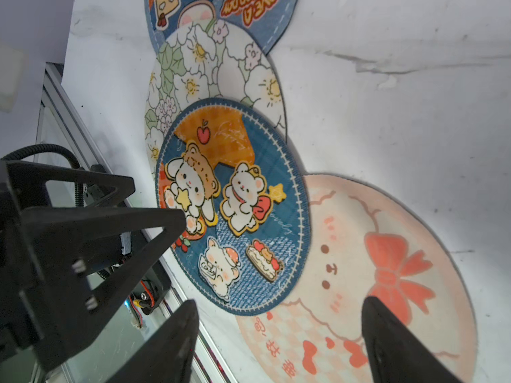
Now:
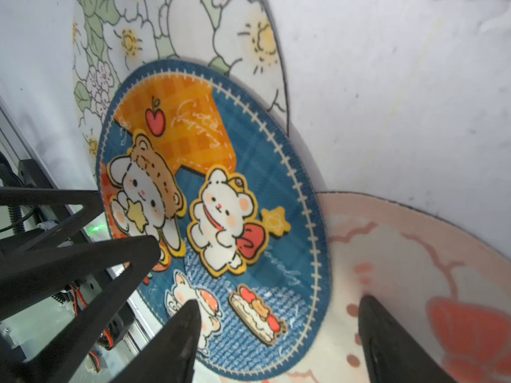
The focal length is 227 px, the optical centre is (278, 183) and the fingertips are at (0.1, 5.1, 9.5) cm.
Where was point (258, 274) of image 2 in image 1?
[265, 229]
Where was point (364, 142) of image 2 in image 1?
[327, 145]
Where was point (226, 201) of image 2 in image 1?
[247, 183]
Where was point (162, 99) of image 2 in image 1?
[209, 121]
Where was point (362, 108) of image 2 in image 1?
[326, 126]
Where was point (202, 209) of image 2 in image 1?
[231, 189]
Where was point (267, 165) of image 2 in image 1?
[272, 159]
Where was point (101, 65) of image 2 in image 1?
[168, 99]
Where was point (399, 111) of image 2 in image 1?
[344, 127]
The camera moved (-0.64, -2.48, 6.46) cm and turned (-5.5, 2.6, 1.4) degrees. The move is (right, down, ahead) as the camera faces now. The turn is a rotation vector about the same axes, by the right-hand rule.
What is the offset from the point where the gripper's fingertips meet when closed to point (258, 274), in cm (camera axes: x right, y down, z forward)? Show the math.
Same point in image 1: (265, 229)
Lens distortion: small
With the camera's turn undone = (265, 229) rotated by (5.5, -2.6, -1.4) degrees = (256, 207)
Shift in y = 207 - 274 = -67 px
Pixels from centre = 207 - 183 = 24 px
Depth = (focal length * move down - pixels from centre * move ahead) / shift = (227 * (-2.48) - 24 * 6.46) / (-67) = (-562.96 - 155.04) / (-67) = -718 / (-67) = 10.7 cm
Right of the camera ≈ -0.9 cm
Down from the camera ≈ 4.0 cm
Offset = (right, down, depth) - fingertips = (-0.9, 4.0, 10.7) - (0.1, 5.1, 9.5) = (-1.0, -1.1, 1.2) cm
Is that point where the fingertips would close? no
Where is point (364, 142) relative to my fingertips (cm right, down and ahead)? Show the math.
Same point in image 1: (327, 145)
Lens distortion: small
With the camera's turn undone = (327, 145) rotated by (5.5, -2.6, -1.4) degrees = (316, 122)
Shift in x = 316 - 364 = -48 px
Pixels from centre = 316 - 278 = 38 px
Depth = (focal length * move right - pixels from centre * move ahead) / shift = (227 * (-0.64) - 38 * 6.46) / (-48) = (-145.28 - 245.48) / (-48) = -390.76 / (-48) = 8.1 cm
Right of the camera ≈ 3.1 cm
Down from the camera ≈ -1.3 cm
Offset = (right, down, depth) - fingertips = (3.1, -1.3, 8.1) - (0.1, 5.1, 9.5) = (3.0, -6.4, -1.4) cm
Is that point where the fingertips would close? no
